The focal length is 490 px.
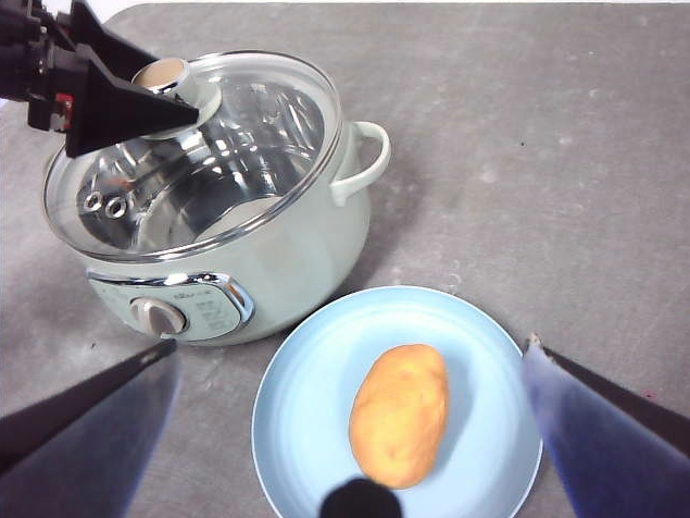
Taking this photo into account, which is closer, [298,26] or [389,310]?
[389,310]

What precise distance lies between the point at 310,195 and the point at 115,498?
26.0 centimetres

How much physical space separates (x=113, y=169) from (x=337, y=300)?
23.0cm

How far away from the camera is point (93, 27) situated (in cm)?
34.3

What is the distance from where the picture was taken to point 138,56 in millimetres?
365

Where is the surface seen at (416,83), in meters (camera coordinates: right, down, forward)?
(0.090, -0.220, 0.613)

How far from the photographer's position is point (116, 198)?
1.410 feet

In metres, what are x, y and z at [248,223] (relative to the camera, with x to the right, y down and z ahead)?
(-0.064, -0.024, 0.326)

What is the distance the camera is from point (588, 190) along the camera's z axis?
0.454m

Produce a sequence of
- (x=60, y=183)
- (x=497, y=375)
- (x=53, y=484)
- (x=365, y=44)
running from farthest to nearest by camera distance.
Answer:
1. (x=365, y=44)
2. (x=60, y=183)
3. (x=497, y=375)
4. (x=53, y=484)

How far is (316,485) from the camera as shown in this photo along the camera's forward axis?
0.341 m

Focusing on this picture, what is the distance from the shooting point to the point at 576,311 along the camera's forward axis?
15.14 inches

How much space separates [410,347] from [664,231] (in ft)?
0.824

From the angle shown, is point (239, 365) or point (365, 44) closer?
point (239, 365)

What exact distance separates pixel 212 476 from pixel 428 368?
0.180 m

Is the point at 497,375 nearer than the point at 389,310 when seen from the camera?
Yes

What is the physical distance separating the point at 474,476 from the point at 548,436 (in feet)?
0.768

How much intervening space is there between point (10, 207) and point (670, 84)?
0.781 metres

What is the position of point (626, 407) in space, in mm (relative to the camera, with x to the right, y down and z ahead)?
(54, 29, 94)

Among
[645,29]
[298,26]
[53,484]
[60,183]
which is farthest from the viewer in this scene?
[298,26]

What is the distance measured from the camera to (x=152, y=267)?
0.331 m

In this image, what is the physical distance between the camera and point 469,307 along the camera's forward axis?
379mm

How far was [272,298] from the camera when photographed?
37.1cm
